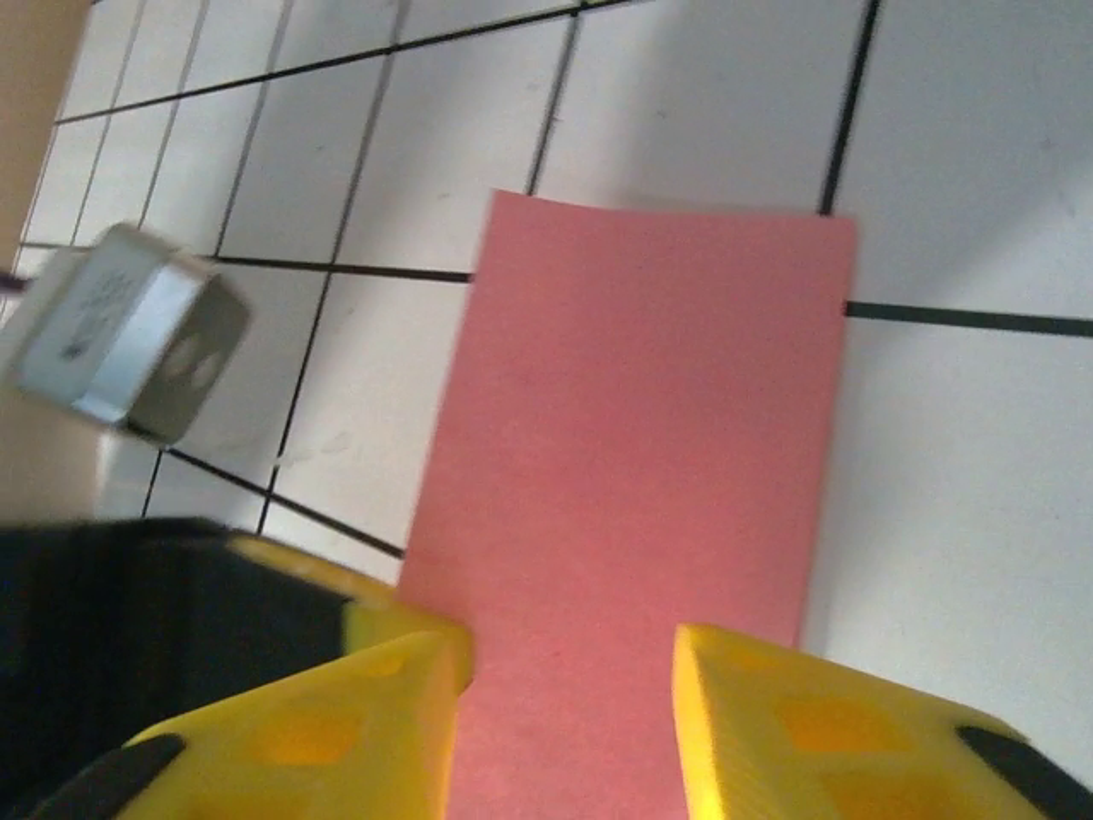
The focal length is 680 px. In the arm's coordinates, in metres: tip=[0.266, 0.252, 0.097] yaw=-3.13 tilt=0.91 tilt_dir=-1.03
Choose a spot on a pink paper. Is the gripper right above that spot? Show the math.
Pink paper: at (624, 477)
Spot straight below the gripper: (759, 641)
Offset right in the image ≈ -0.032 m
Offset up in the image ≈ 0.044 m
Image right, in the arm's axes = (cos(yaw), sin(yaw)) = (cos(-3.13), sin(-3.13)) = (-1.000, -0.012)
Image up, in the arm's axes = (-sin(yaw), cos(yaw)) = (0.012, -1.000)
Move = offset right · image right + offset up · image up = -0.032 · (-1.000, -0.012) + 0.044 · (0.012, -1.000) = (0.033, -0.044) m
New position = tip + move = (0.266, 0.252) + (0.033, -0.044) = (0.299, 0.208) m
Distance to move = √(0.033² + (-0.044)²) = 0.055 m
Lined up (within 0.02 m)? 0.055 ≥ 0.02, so no
